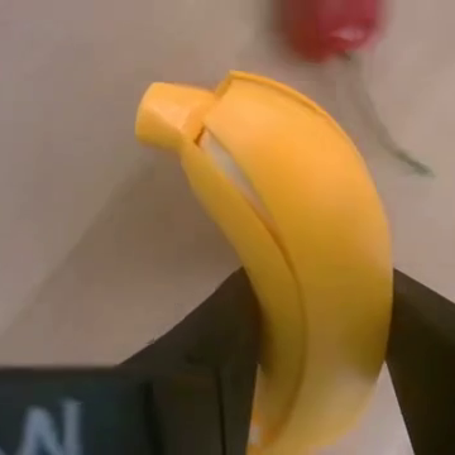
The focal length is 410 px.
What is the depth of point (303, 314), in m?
0.078
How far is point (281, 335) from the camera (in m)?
0.082
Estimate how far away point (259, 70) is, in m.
0.106
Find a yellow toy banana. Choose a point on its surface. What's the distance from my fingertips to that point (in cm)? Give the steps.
Where the fingertips would meet: at (313, 297), depth ≈ 10.9 cm
Yellow toy banana: at (273, 166), depth ≈ 7.1 cm
Ahead = object depth − fingertip depth = 7.1 − 10.9 = -3.8 cm
Right of the fingertips ≈ -1.1 cm
Down from the fingertips ≈ -2.9 cm
Straight-line distance = √(ahead² + right² + down²) = √((-3.8)² + (-1.1)² + (-2.9)²) = 4.9 cm
